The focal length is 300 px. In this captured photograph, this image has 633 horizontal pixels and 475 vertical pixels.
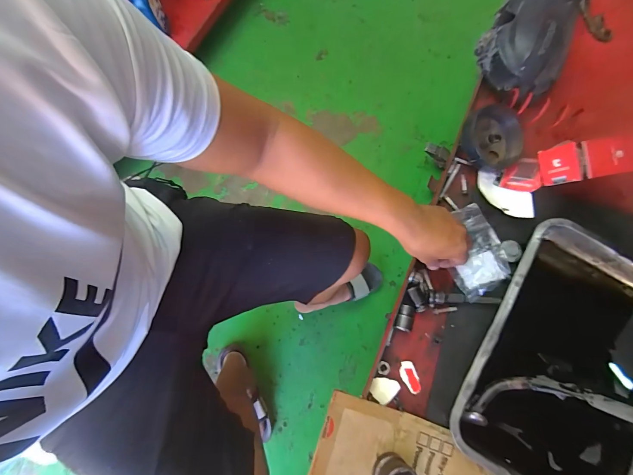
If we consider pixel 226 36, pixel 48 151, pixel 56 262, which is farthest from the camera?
pixel 226 36

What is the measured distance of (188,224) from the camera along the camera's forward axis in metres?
0.454

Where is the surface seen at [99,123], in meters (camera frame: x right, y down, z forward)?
(-0.132, -0.069, 0.181)

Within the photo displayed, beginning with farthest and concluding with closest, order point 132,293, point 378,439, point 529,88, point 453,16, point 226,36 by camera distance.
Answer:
point 453,16 > point 226,36 > point 529,88 > point 378,439 > point 132,293

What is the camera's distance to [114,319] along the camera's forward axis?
30.9 cm

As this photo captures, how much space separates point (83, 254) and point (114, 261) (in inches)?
1.36

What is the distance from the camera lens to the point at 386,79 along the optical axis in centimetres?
127.8

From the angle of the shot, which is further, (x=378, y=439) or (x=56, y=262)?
(x=378, y=439)

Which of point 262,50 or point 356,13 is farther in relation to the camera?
point 356,13

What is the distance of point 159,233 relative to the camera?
0.435 metres

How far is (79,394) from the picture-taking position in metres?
0.266

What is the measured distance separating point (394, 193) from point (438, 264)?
0.162 m

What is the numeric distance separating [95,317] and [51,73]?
7.61 inches

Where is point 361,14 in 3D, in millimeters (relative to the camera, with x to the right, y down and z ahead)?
(208, -1036, 1386)

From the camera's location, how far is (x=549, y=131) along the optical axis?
577 mm

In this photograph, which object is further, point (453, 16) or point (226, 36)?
point (453, 16)

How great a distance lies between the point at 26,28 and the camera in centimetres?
13.9

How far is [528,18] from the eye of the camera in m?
0.572

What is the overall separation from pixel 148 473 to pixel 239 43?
1.390 m

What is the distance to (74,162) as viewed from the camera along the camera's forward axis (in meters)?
0.183

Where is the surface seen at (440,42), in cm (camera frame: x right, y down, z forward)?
(54.1, -85.1, 129.6)

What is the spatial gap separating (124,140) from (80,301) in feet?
0.416

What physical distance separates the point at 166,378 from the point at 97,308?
0.683 ft
